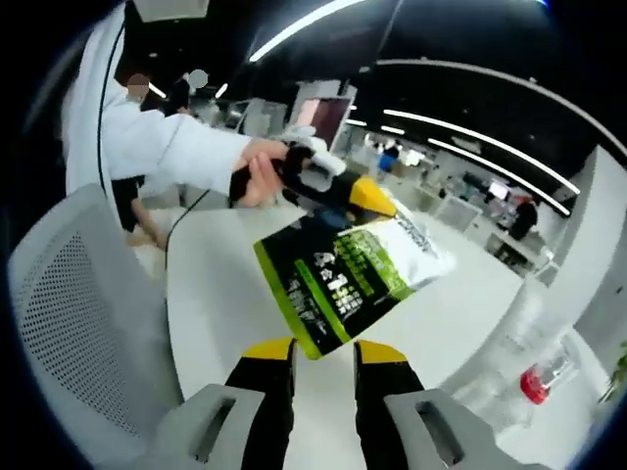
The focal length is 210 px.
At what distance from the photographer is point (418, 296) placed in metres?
0.37

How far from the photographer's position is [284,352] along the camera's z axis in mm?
85

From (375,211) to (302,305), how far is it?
0.11m

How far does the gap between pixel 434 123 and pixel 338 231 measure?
16.516ft

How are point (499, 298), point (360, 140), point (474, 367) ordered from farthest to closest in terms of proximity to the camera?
point (360, 140) > point (499, 298) > point (474, 367)

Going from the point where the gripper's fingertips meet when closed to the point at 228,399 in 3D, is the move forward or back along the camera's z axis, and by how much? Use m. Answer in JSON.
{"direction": "back", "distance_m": 0.080}

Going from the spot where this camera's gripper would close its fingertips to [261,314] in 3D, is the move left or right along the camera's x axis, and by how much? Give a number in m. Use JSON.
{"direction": "left", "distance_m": 0.095}

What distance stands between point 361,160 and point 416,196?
3.957 feet

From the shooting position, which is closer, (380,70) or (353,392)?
(353,392)

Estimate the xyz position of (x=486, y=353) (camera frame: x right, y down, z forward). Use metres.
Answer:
(0.119, 0.081, 0.103)

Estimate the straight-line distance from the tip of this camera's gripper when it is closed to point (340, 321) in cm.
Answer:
0.6

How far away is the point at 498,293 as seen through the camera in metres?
0.47

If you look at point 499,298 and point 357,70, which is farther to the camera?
point 499,298

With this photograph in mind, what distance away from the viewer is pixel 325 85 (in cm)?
347.9

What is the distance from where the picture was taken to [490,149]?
120.29 inches

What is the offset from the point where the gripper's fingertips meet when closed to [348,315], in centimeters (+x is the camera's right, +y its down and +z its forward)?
(0.4, -0.7, 0.7)

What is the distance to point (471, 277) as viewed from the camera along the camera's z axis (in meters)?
0.51

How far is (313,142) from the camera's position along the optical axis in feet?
0.78

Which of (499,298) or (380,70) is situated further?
(380,70)

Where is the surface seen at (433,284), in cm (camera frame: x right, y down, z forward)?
(24.4, 9.1, 42.1)

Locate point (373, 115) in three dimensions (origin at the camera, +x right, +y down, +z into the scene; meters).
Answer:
(1.139, -3.112, 4.189)

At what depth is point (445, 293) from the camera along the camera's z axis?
0.40 m

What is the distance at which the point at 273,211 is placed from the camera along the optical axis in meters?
0.55

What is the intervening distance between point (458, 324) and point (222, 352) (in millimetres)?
388

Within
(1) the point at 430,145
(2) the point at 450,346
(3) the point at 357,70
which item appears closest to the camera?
(2) the point at 450,346

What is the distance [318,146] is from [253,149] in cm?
8.5

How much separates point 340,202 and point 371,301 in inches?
4.09
